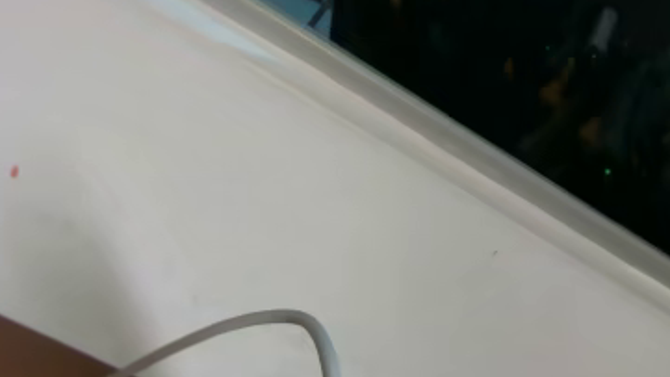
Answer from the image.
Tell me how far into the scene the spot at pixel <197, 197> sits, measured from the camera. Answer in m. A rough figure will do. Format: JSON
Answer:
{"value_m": 0.48}
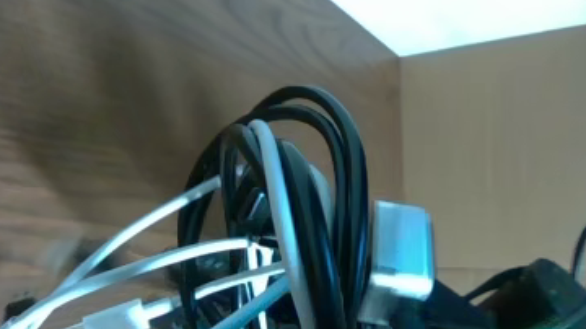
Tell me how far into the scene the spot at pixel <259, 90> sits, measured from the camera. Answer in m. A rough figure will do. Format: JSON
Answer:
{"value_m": 0.60}
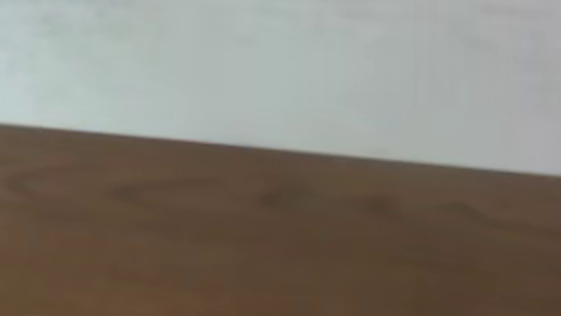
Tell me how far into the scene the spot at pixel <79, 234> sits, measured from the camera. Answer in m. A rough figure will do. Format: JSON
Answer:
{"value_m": 0.48}
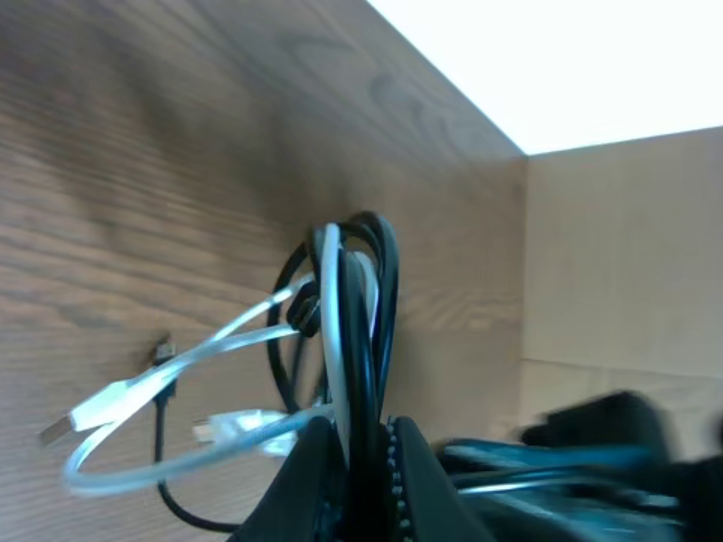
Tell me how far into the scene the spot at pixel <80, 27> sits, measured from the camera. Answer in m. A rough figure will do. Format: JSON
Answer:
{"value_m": 0.28}
